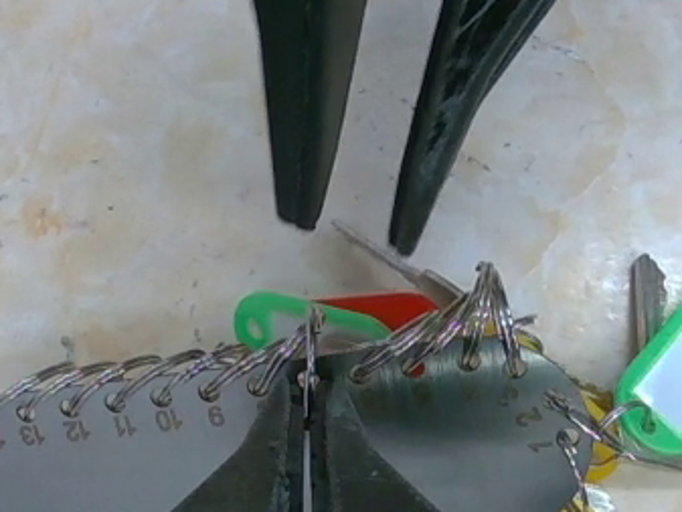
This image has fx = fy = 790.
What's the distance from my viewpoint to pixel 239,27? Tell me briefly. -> The depth of pixel 239,27 is 24.1 centimeters.
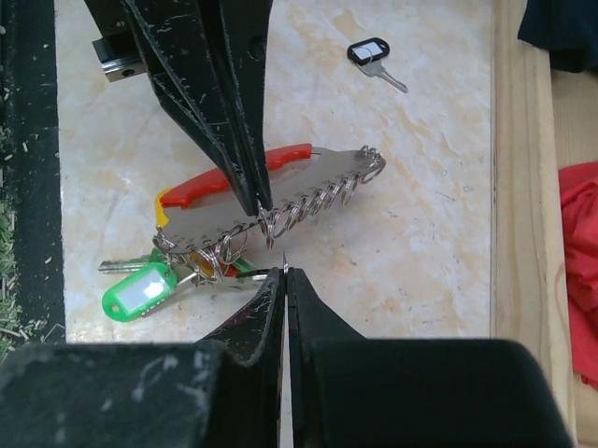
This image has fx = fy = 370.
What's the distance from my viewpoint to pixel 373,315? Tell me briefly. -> The depth of pixel 373,315 is 25.8 centimeters.
